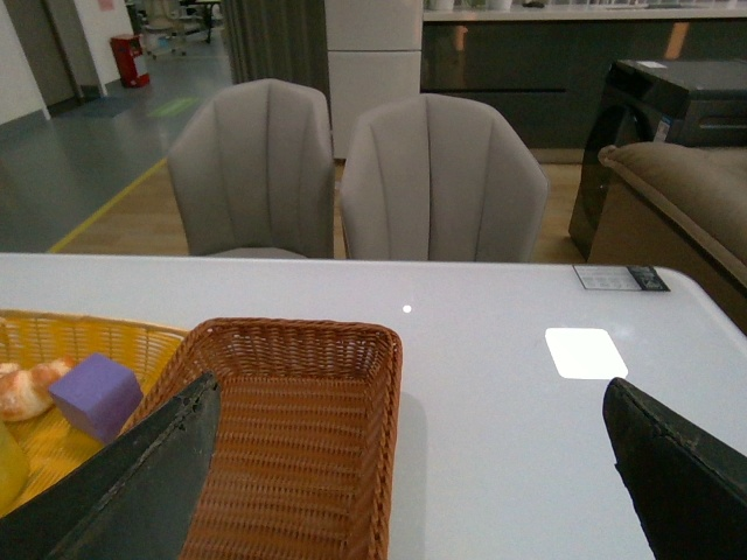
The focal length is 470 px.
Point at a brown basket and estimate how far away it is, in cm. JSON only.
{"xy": [299, 483], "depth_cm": 43.3}
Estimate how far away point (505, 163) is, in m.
1.016
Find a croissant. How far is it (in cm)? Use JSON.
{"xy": [25, 396], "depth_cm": 50.2}
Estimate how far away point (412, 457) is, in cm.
46.8
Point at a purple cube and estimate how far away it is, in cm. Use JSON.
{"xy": [99, 393], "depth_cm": 46.2}
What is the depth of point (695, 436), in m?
0.078
